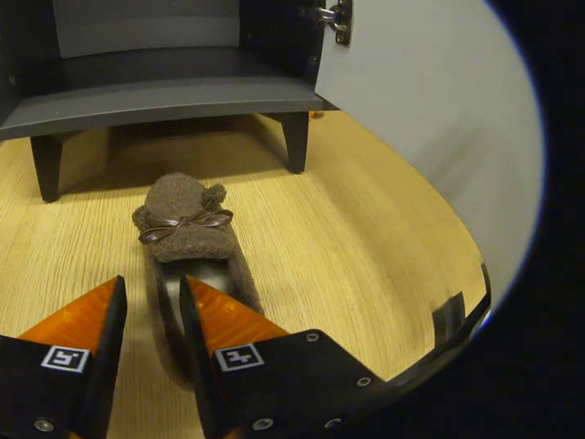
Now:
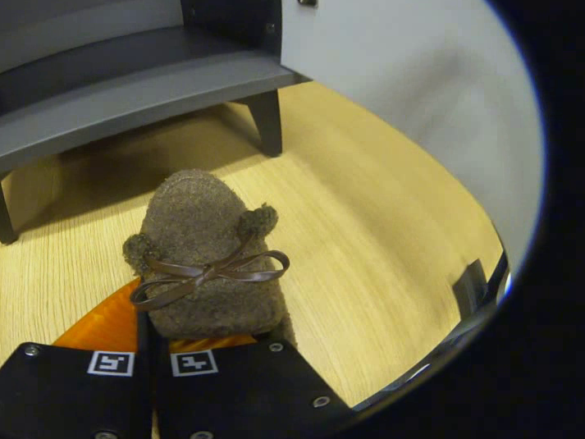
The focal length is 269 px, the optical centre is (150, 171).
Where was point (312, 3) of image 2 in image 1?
[345, 43]
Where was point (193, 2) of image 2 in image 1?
[253, 29]
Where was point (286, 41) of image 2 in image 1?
[321, 73]
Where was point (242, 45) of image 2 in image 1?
[286, 72]
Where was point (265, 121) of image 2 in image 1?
[294, 143]
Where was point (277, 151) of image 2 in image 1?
[300, 169]
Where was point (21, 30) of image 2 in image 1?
[98, 25]
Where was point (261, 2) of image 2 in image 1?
[307, 37]
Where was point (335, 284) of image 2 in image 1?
[328, 284]
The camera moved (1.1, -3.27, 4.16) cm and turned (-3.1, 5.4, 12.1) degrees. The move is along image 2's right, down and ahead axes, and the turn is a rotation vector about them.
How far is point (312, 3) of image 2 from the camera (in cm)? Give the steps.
In image 1: (345, 43)
Lens distortion: too large to triangulate
Estimated depth ≈ 12.4 cm
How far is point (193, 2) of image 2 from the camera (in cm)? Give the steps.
In image 1: (253, 29)
Lens distortion: too large to triangulate
Estimated depth ≈ 31.7 cm
